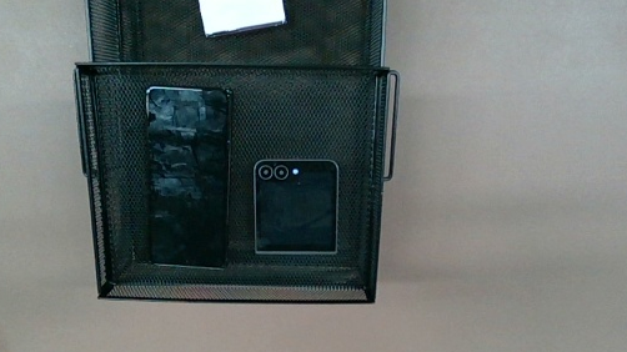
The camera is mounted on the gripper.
Prompt: If the picture were reflected across its vertical centre line, is the long phone at (187, 175) then to the right or left of the small black phone at (295, 207)? Format: JSON
Response: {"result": "right"}

Prompt: Which would use up less space in a suitcase: the small black phone at (295, 207) or the tray at (237, 291)? Format: JSON
Response: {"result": "the small black phone"}

Prompt: If a robot that mixes up left and right were told to grab the one on the left in this view, which of the long phone at (187, 175) or the small black phone at (295, 207) would it grab? Format: JSON
Response: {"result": "the small black phone"}

Prompt: If your backpack had only a little room left, which would be harder to squeeze in: the tray at (237, 291) or the small black phone at (295, 207)? Format: JSON
Response: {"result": "the tray"}

